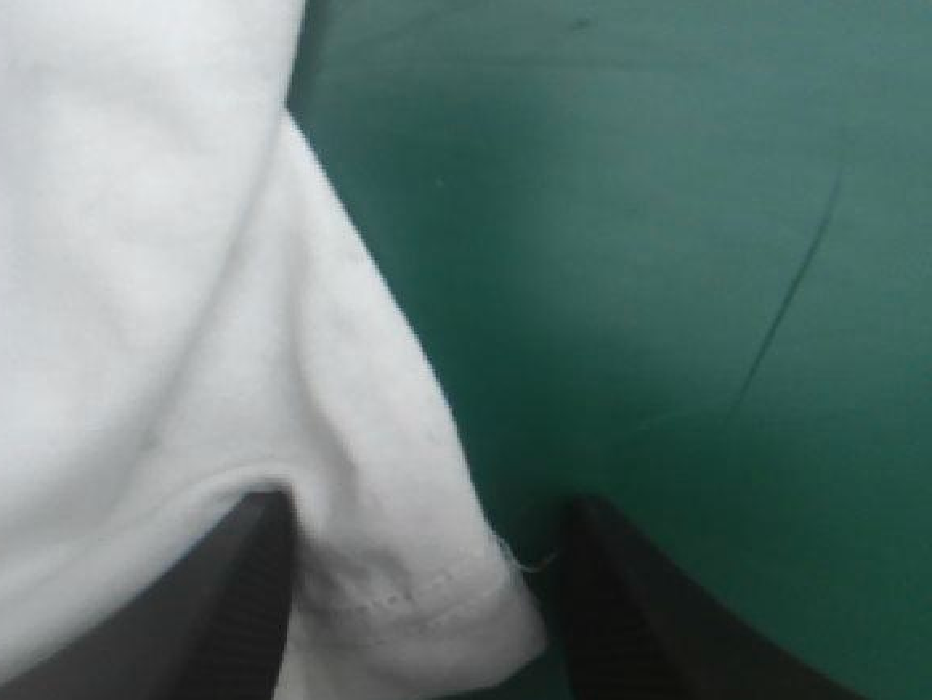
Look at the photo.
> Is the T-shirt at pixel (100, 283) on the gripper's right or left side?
left
